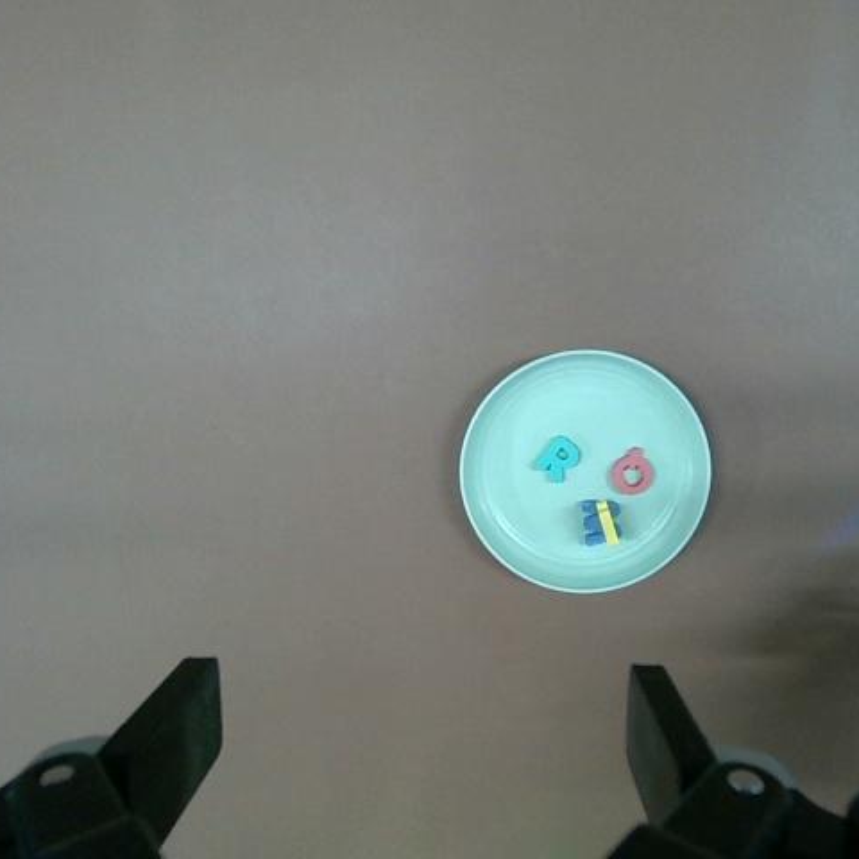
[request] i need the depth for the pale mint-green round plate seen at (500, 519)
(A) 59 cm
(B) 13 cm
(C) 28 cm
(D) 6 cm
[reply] A
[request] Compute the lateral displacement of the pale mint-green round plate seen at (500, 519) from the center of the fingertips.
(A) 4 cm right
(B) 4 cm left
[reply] A
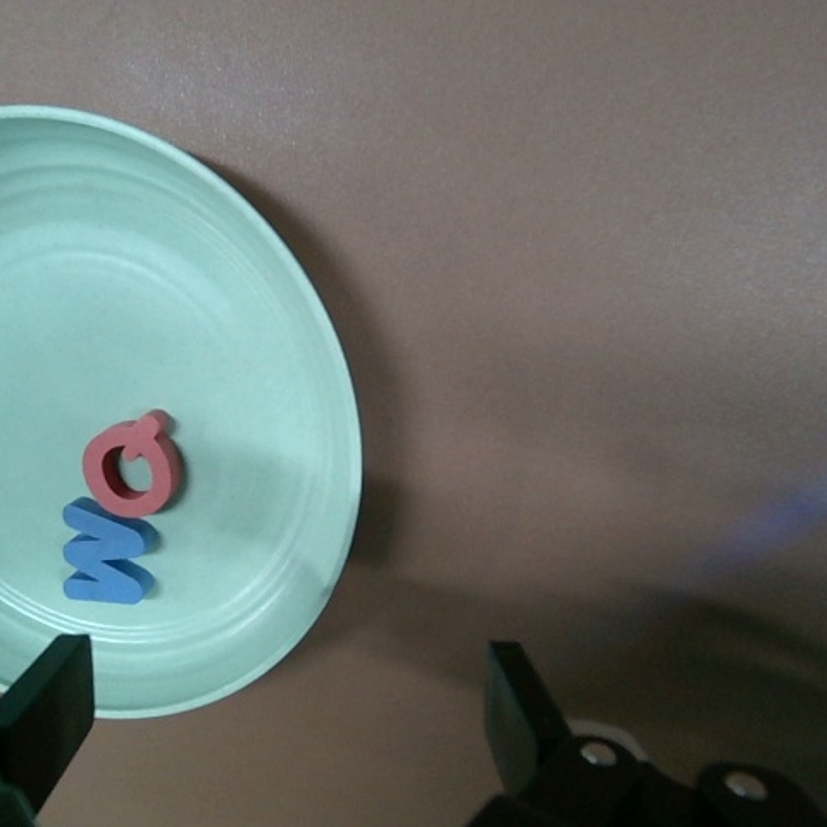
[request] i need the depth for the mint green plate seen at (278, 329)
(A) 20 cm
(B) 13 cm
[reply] A
